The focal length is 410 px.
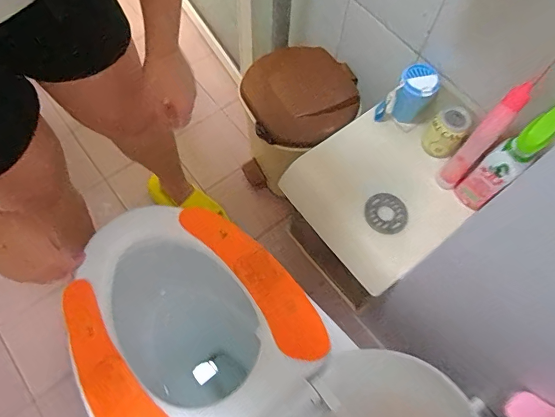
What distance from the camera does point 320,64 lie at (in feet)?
3.236

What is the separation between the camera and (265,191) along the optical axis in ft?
3.866

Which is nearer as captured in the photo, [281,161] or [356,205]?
[356,205]

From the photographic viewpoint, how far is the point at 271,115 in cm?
90.1

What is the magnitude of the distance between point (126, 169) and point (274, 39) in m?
0.559

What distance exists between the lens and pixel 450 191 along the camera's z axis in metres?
0.805

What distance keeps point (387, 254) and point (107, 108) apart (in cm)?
55.3

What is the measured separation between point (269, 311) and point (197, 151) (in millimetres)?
696

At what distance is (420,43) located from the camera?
79.6 cm

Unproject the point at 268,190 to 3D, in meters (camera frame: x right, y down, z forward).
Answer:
(-0.025, -0.051, 1.177)

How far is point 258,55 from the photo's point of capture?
1051 millimetres

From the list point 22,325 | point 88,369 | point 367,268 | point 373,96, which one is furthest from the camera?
point 22,325

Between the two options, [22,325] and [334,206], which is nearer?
[334,206]

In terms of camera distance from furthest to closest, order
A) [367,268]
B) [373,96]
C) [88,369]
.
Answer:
[373,96]
[367,268]
[88,369]

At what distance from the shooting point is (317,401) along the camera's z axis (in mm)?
597

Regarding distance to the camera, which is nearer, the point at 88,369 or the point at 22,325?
the point at 88,369

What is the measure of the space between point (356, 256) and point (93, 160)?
83.6 centimetres

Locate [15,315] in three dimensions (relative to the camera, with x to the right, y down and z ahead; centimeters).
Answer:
(-67.4, 27.4, 106.3)

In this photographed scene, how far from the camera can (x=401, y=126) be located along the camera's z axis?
2.872 feet

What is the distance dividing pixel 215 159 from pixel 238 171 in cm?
7.9

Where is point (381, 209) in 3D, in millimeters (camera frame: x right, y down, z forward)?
(199, 1, 789)

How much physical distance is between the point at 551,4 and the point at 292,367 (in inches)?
26.83

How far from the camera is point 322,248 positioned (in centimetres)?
110.2
